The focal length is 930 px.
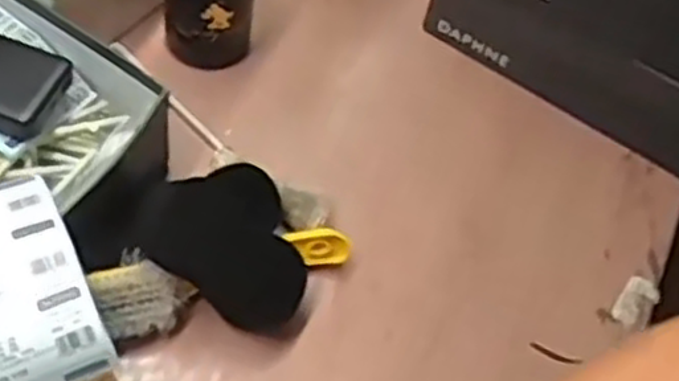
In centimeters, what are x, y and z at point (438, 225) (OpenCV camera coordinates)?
(8.1, 2.8, 78.2)

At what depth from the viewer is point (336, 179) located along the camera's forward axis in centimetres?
77.8

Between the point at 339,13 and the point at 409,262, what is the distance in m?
0.267

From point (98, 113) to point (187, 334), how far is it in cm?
19.8

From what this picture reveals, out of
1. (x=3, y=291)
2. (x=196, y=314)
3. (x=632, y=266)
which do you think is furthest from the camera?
(x=632, y=266)

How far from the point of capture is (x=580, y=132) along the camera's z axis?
32.92 inches

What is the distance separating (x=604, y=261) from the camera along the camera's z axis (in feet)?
2.532

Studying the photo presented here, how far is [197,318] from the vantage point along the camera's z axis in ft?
2.223

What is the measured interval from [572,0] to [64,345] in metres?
0.466

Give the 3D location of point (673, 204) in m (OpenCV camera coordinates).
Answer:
(0.278, 0.010, 0.806)

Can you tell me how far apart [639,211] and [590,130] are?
0.083 m

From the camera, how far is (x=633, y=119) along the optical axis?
79.6cm

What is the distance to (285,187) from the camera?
73.4 cm

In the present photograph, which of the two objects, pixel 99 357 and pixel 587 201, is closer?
pixel 99 357

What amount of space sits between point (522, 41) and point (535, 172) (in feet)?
0.373

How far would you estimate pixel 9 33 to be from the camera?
0.732 meters

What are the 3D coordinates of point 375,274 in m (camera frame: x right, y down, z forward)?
(0.027, 0.065, 0.743)

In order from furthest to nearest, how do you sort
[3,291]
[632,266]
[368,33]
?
[368,33] > [632,266] > [3,291]

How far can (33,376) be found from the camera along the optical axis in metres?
0.570

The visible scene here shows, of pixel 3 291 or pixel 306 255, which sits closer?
pixel 3 291

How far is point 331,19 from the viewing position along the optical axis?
2.890 feet

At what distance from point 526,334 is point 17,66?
0.434m
